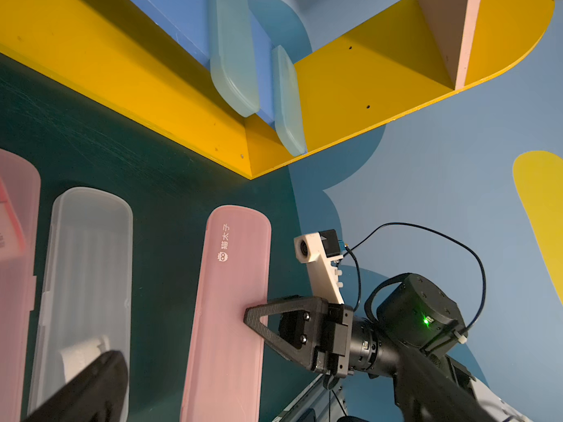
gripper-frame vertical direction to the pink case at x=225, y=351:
down
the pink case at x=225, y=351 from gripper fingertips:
8 inches
